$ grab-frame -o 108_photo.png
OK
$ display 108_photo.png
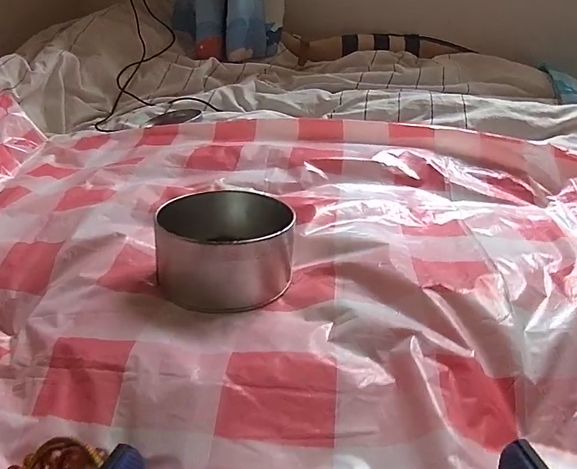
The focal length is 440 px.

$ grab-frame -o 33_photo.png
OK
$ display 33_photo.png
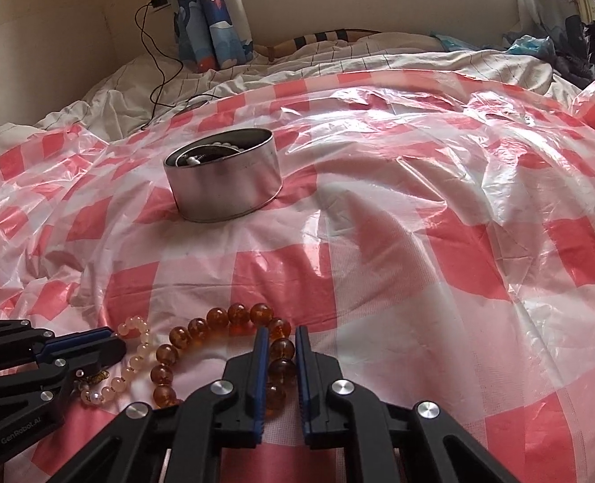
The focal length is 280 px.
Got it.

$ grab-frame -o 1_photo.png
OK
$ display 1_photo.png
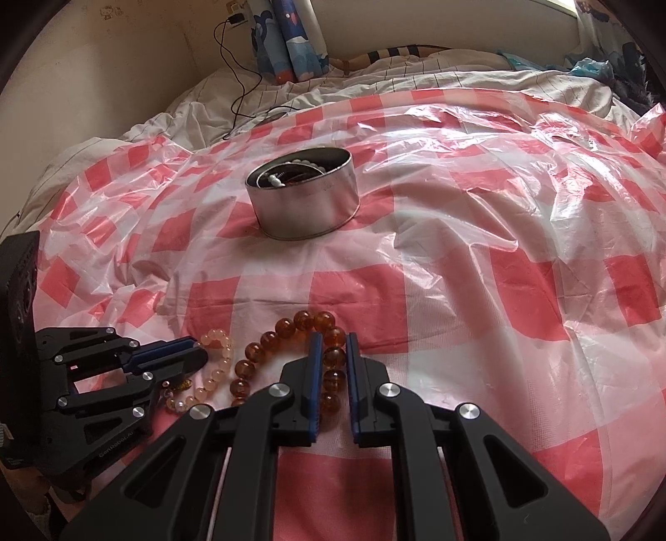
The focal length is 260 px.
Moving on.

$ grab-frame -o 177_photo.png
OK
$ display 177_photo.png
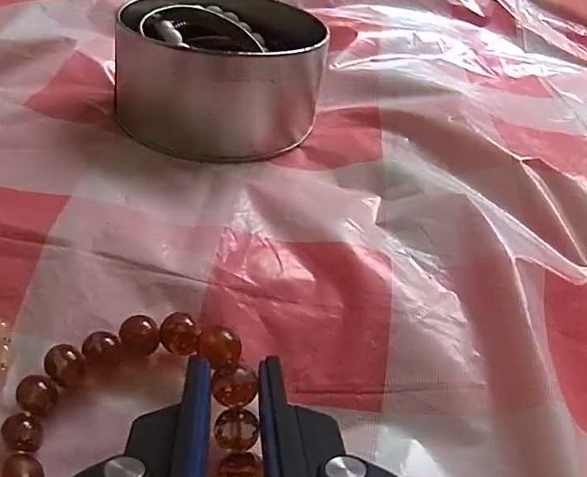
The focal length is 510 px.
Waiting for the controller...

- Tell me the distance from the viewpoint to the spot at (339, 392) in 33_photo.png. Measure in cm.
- 7.2 centimetres.
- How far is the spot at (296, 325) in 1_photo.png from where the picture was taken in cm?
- 13.7 centimetres.
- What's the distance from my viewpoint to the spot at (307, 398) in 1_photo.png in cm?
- 7.7 centimetres.
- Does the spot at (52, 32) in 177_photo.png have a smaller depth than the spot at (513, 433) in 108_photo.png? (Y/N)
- N.
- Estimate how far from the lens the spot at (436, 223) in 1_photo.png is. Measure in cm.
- 15.9 centimetres.
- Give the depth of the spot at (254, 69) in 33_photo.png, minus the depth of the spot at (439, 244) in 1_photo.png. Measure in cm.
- 56.6 centimetres.
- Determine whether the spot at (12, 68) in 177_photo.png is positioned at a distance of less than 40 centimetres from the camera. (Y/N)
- Y.
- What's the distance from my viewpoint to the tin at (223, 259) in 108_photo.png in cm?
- 26.6 centimetres.
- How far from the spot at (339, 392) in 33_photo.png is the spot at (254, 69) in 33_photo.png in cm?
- 87.0 centimetres.
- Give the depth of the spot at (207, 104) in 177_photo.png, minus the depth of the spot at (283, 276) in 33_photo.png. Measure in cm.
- 5.3 centimetres.
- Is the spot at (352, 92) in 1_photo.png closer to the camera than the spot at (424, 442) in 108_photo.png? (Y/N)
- N.
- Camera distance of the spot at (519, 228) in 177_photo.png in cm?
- 17.3 centimetres.
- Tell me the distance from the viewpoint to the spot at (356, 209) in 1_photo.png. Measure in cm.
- 21.4 centimetres.
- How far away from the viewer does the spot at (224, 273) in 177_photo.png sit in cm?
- 15.3 centimetres.
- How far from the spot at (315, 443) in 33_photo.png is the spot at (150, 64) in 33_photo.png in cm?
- 98.3 centimetres.
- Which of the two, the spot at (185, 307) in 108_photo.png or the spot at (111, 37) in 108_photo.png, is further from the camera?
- The spot at (111, 37) in 108_photo.png.
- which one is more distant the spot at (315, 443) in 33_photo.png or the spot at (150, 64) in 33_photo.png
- The spot at (150, 64) in 33_photo.png.
